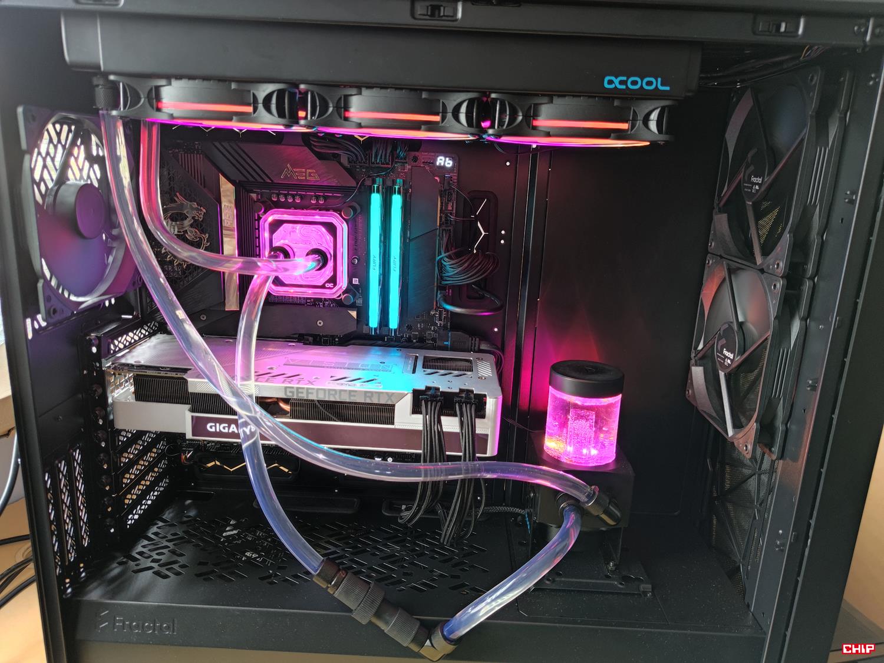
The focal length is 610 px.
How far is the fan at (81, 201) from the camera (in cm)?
47.0
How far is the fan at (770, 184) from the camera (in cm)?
49.2
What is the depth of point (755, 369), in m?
0.509
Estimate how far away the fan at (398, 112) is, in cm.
44.9
